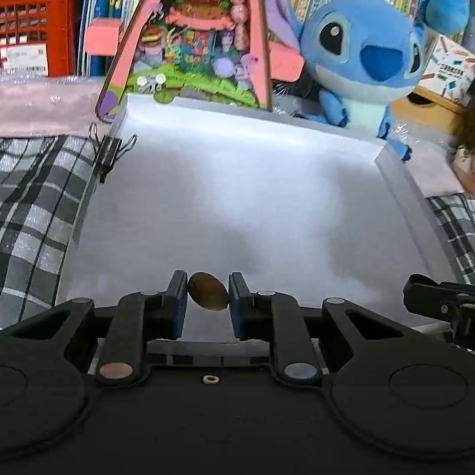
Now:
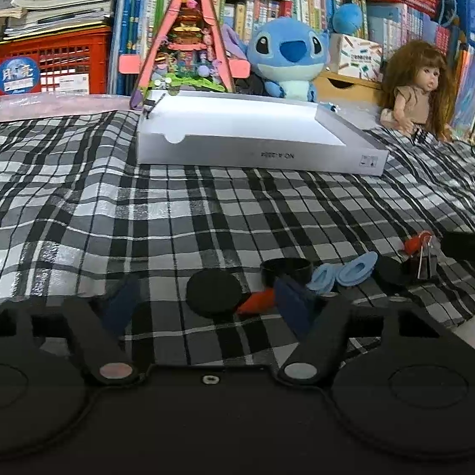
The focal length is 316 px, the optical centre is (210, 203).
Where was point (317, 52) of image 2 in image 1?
[414, 69]
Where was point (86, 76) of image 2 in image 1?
[42, 47]
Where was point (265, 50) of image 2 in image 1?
[335, 48]
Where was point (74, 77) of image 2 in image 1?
[27, 49]
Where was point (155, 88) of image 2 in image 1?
[136, 90]
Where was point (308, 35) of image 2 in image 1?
[408, 41]
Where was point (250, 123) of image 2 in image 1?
[287, 189]
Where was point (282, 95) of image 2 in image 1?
[343, 122]
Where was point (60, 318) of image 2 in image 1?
on the gripper
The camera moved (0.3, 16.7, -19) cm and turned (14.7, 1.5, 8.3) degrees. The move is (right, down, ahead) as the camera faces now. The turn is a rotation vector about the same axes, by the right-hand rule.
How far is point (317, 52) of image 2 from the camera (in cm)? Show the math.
In image 1: (414, 69)
Lens distortion: too large to triangulate
Depth: about 48.6 cm
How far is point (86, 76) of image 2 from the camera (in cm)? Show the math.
In image 1: (42, 47)
Lens distortion: too large to triangulate
Depth: about 53.0 cm
